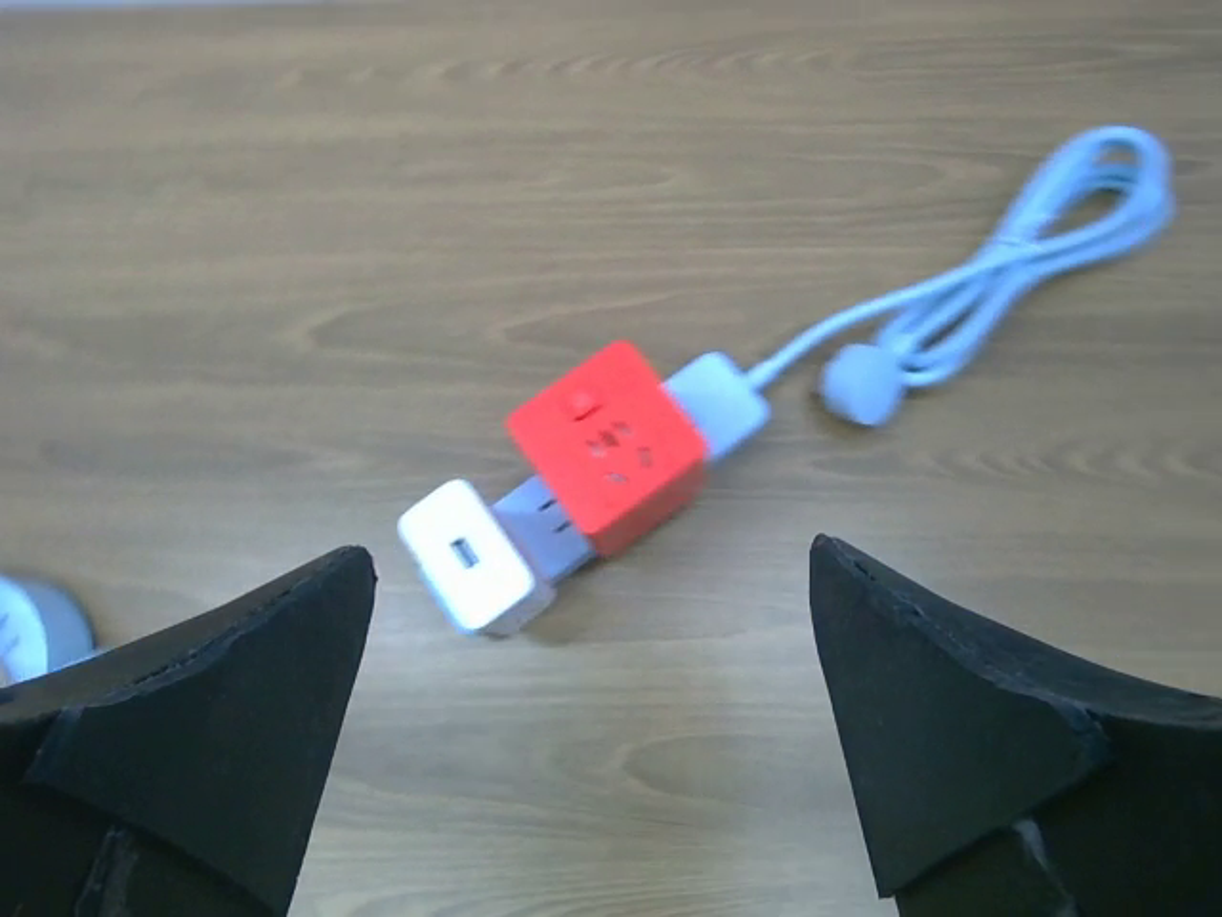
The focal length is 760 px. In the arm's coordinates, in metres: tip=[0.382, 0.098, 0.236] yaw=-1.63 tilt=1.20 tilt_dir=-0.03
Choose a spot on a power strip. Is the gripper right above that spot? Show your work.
Power strip: at (621, 444)
Where the gripper would land: (638, 653)
Gap right in the image ≈ -0.001 m
Gap up in the image ≈ 0.069 m
Image right, in the arm's axes = (cos(yaw), sin(yaw)) = (cos(-1.63), sin(-1.63)) = (-0.059, -0.998)
Image up, in the arm's axes = (-sin(yaw), cos(yaw)) = (0.998, -0.059)
Move = gap right · image right + gap up · image up = -0.001 · (-0.059, -0.998) + 0.069 · (0.998, -0.059) = (0.069, -0.003) m
Goal = tip + move = (0.382, 0.098) + (0.069, -0.003) = (0.451, 0.095) m
Length of the move = √(0.069² + (-0.003)²) = 0.069 m
Lined up (within 0.02 m)? 0.069 ≥ 0.02, so no
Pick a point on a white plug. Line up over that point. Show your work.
White plug: at (485, 583)
Where the gripper would land: (638, 653)
Gap right in the image ≈ -0.052 m
Gap up in the image ≈ 0.019 m
Image right, in the arm's axes = (cos(yaw), sin(yaw)) = (cos(-1.63), sin(-1.63)) = (-0.059, -0.998)
Image up, in the arm's axes = (-sin(yaw), cos(yaw)) = (0.998, -0.059)
Move = gap right · image right + gap up · image up = -0.052 · (-0.059, -0.998) + 0.019 · (0.998, -0.059) = (0.022, 0.051) m
Goal = tip + move = (0.382, 0.098) + (0.022, 0.051) = (0.404, 0.149) m
Length of the move = √(0.022² + 0.051²) = 0.056 m
Lined up before the move (within 0.02 m)? 0.056 ≥ 0.02, so no
